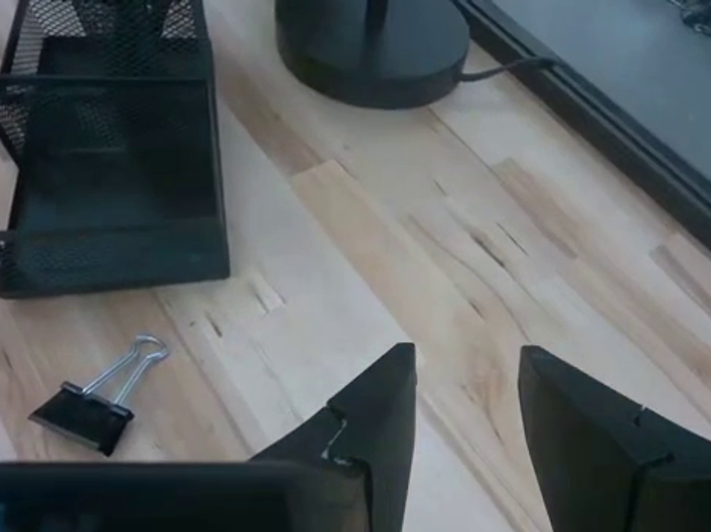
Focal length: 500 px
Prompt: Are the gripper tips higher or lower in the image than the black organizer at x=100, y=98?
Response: Lower

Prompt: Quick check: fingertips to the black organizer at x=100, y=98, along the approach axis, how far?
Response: Approximately 191 millimeters

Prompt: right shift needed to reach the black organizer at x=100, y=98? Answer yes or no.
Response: No

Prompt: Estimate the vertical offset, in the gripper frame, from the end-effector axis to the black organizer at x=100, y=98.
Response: 53 millimeters up

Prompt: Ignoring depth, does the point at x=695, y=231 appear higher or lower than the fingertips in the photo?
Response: Higher

